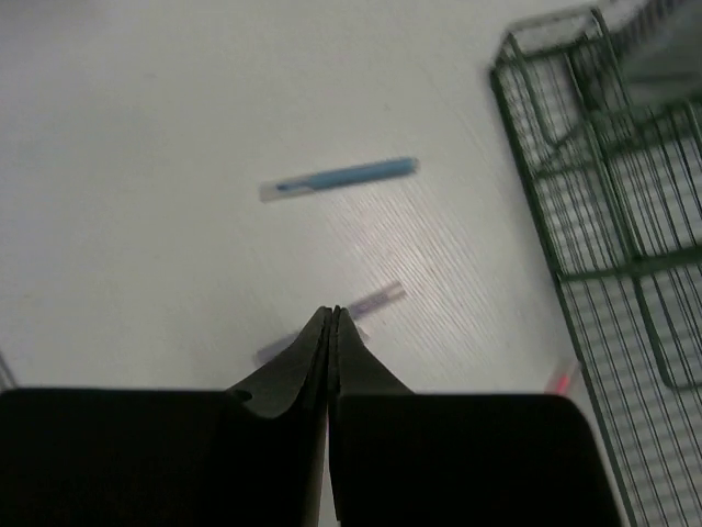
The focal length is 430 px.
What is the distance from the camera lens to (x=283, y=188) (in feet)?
1.06

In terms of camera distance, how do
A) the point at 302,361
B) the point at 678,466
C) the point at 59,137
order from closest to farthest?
the point at 302,361 < the point at 678,466 < the point at 59,137

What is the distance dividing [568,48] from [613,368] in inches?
9.61

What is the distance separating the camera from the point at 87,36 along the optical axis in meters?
0.34

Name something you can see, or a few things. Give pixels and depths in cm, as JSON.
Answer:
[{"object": "purple-grey pen", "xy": [378, 296], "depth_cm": 31.3}, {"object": "blue pen", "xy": [340, 178], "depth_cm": 32.1}]

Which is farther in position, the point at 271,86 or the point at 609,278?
the point at 271,86

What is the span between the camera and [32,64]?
1.110ft

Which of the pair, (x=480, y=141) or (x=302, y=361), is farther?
(x=480, y=141)

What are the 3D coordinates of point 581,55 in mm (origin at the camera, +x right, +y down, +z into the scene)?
(176, -164, 325)

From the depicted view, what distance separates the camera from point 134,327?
0.32 meters

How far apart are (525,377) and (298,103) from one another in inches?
10.45

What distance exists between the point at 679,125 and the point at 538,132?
10.5 cm

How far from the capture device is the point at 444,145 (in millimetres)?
327

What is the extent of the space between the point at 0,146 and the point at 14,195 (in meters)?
0.04

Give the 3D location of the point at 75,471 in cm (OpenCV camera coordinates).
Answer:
(-1.9, 1.4, 3.0)

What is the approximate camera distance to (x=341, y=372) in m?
0.09

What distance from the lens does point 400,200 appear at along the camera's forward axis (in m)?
0.32

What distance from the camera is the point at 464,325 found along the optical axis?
0.31 m
